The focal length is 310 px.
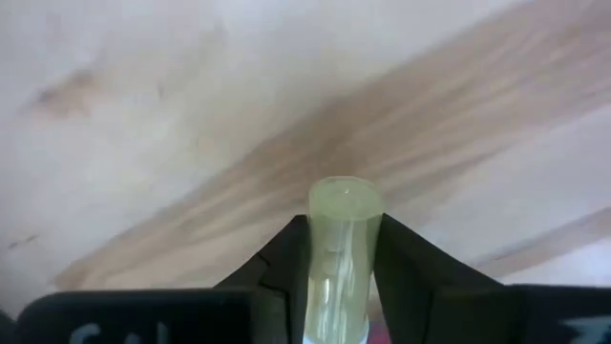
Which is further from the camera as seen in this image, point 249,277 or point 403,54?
point 403,54

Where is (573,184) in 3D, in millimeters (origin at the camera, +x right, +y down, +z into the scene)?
(103, 4, 120)

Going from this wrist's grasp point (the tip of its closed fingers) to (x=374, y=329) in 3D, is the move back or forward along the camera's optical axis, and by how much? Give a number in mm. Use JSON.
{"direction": "forward", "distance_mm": 33}

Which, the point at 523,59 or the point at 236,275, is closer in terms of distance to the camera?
the point at 236,275

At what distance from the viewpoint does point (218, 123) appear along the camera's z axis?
110 mm

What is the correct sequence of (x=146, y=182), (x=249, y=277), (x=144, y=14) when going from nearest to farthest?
(x=249, y=277) → (x=144, y=14) → (x=146, y=182)

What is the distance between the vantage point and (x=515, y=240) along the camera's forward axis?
0.129 meters

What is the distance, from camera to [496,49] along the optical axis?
10.2cm

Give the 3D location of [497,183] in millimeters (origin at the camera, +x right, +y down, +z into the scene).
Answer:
(74, 3, 119)

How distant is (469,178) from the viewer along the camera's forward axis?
0.118 meters

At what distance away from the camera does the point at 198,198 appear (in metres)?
0.121

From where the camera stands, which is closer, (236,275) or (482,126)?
(236,275)

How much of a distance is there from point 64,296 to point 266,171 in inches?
3.29

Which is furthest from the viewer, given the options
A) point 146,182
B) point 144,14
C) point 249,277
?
point 146,182

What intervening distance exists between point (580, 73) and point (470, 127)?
39 mm

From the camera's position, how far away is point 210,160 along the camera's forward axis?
11.5cm

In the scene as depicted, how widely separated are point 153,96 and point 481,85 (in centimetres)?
11.3

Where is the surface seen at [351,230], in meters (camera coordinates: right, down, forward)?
(0.013, 0.016, 0.090)

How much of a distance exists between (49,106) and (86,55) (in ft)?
0.079

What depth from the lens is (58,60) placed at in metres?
0.102

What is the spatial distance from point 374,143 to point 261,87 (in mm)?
45

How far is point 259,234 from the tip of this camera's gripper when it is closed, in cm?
3.6

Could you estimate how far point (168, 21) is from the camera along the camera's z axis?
9.8 centimetres

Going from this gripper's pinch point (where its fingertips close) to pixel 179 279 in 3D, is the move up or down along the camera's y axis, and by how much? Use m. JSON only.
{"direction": "down", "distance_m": 0.027}

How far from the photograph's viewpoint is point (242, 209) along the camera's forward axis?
12.3 cm

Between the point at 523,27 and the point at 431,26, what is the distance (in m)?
0.030

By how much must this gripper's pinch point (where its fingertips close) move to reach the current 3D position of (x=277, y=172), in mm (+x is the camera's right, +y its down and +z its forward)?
(-22, -20, 7)
